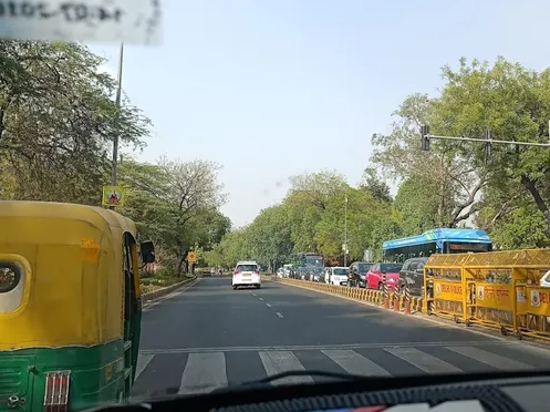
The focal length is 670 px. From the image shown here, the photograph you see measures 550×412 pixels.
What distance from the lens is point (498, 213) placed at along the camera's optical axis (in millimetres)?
40668

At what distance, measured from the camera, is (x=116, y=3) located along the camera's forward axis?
4043 mm

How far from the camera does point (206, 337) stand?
45.2ft

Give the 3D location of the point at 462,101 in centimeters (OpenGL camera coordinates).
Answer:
(980, 548, -3450)

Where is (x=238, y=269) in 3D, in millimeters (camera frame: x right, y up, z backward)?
(-2138, -3794, -40173)

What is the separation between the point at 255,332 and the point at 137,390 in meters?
6.80

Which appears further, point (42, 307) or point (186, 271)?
point (186, 271)

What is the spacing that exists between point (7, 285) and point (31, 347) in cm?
40

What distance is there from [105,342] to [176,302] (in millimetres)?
21701

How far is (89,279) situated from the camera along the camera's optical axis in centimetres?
428

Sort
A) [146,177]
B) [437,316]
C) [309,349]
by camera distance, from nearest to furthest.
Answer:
[309,349]
[437,316]
[146,177]

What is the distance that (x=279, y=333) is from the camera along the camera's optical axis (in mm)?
14230

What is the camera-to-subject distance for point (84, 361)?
4123 mm

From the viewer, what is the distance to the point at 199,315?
19.4m

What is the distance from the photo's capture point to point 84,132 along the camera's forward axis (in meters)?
15.0

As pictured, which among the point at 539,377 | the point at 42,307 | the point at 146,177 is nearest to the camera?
the point at 539,377

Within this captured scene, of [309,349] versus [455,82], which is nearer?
[309,349]

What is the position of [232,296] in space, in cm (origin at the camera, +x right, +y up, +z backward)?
(-191, -415, -3104)

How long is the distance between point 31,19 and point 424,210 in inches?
1627

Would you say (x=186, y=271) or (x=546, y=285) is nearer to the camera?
(x=546, y=285)

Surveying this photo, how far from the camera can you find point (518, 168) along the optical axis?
32.5 metres

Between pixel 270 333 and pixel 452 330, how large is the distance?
4.00 meters

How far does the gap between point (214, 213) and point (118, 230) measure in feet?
162
